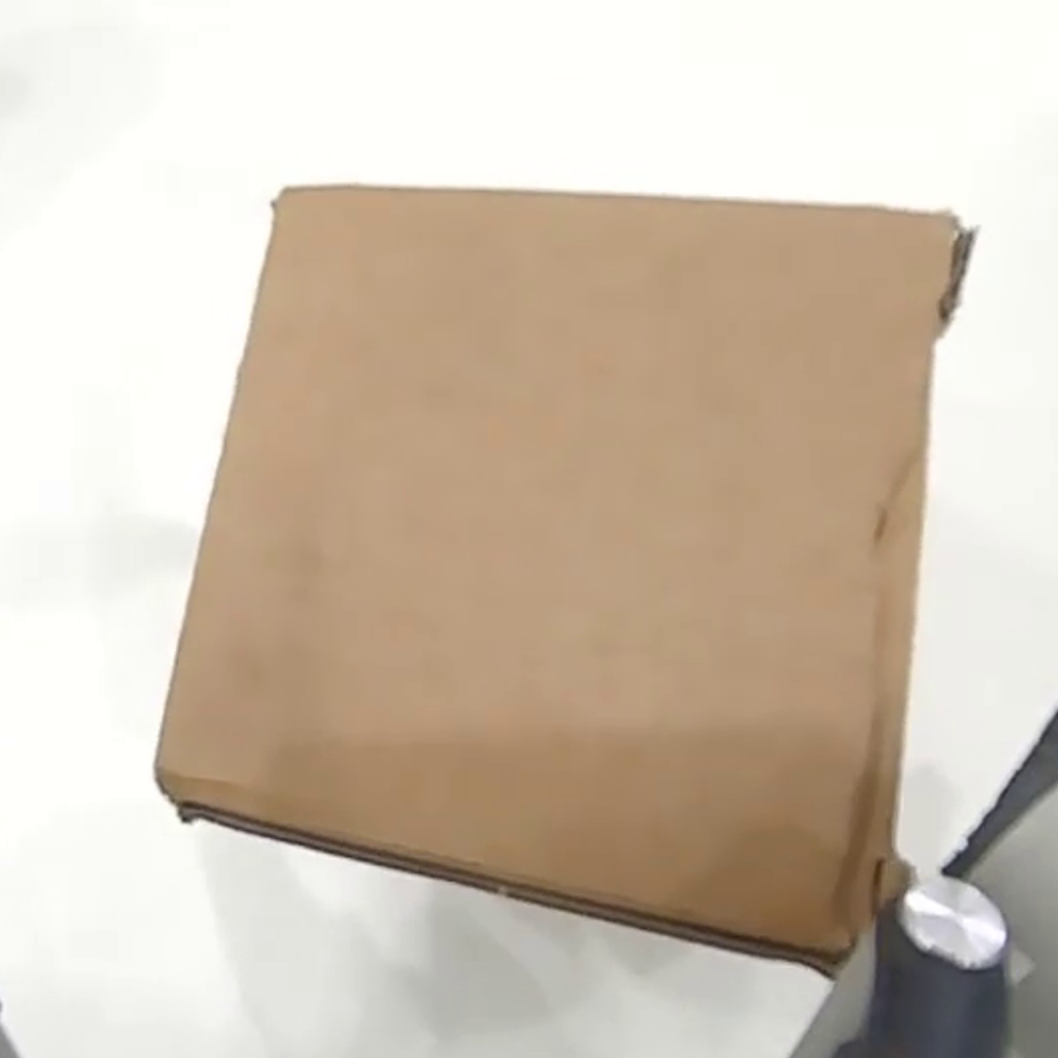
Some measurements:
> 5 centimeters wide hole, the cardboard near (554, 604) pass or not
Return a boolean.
false
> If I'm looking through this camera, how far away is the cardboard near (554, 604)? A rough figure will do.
about 10 centimeters
